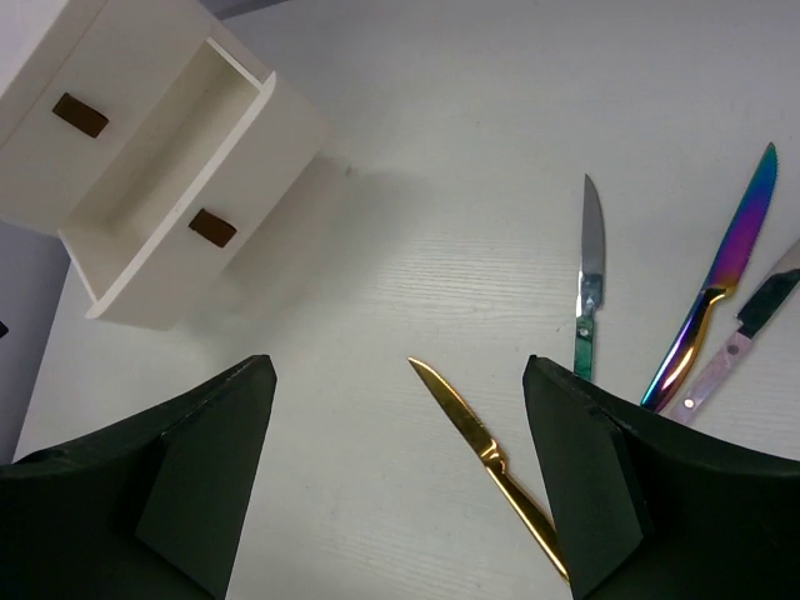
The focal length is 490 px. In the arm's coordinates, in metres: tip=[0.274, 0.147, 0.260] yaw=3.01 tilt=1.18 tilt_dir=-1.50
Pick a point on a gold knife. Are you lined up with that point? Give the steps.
Gold knife: at (494, 456)
Going straight down, the gripper lands at: (551, 411)
Error right in the image ≈ -0.046 m
Error up in the image ≈ -0.033 m
Image right, in the arm's axes = (cos(yaw), sin(yaw)) = (cos(3.01), sin(3.01)) = (-0.991, 0.131)
Image up, in the arm's axes = (-sin(yaw), cos(yaw)) = (-0.131, -0.991)
Move = error right · image right + error up · image up = -0.046 · (-0.991, 0.131) + (-0.033) · (-0.131, -0.991) = (0.050, 0.027) m
New position = tip + move = (0.274, 0.147) + (0.050, 0.027) = (0.324, 0.174) m
Length of the move = √(0.050² + 0.027²) = 0.057 m
Lined up (within 0.02 m)? 0.057 ≥ 0.02, so no
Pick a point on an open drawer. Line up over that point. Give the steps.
Open drawer: at (150, 269)
Going straight down, the gripper lands at: (551, 411)
Error right in the image ≈ -0.295 m
Error up in the image ≈ 0.117 m
Image right, in the arm's axes = (cos(yaw), sin(yaw)) = (cos(3.01), sin(3.01)) = (-0.991, 0.131)
Image up, in the arm's axes = (-sin(yaw), cos(yaw)) = (-0.131, -0.991)
Move = error right · image right + error up · image up = -0.295 · (-0.991, 0.131) + 0.117 · (-0.131, -0.991) = (0.277, -0.155) m
New position = tip + move = (0.274, 0.147) + (0.277, -0.155) = (0.551, -0.008) m
Length of the move = √(0.277² + (-0.155)²) = 0.317 m
Already lined up (within 0.02 m)? 0.317 ≥ 0.02, so no
